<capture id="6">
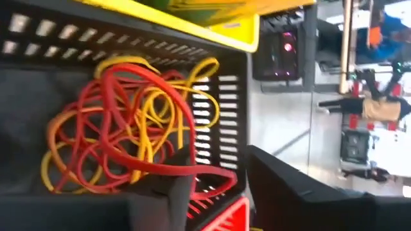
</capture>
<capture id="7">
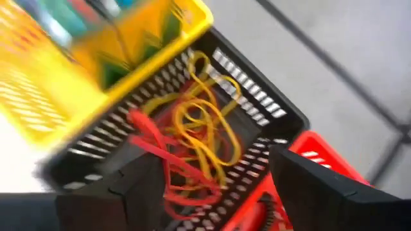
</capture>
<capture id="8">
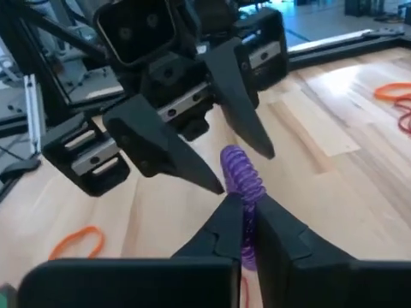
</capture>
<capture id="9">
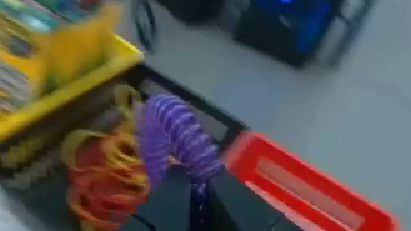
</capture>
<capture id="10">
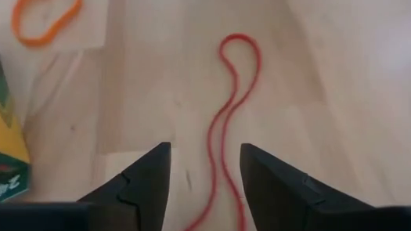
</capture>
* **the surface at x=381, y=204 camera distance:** 5.3 in.
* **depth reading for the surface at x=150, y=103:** 6.1 in.
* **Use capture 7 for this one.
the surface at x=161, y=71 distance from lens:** 6.1 in.
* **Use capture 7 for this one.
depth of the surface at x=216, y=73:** 7.3 in.
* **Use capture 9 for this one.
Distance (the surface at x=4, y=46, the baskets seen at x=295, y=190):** 8.8 in.
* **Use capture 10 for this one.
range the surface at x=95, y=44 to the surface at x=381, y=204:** 7.7 in.
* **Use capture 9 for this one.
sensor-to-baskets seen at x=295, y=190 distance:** 11.6 in.
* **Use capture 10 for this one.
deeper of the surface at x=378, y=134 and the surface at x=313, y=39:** The surface at x=313, y=39.
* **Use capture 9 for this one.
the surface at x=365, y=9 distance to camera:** 91.5 in.
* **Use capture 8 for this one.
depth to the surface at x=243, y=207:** 3.5 in.
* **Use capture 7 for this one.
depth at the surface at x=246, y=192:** 5.6 in.
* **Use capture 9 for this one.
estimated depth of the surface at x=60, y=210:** 10.3 in.
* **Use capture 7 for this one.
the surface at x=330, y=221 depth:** 2.5 in.
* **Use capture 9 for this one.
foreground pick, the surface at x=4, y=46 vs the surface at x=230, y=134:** The surface at x=4, y=46.
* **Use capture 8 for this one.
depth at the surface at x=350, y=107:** 15.5 in.
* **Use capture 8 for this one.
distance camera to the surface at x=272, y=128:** 15.5 in.
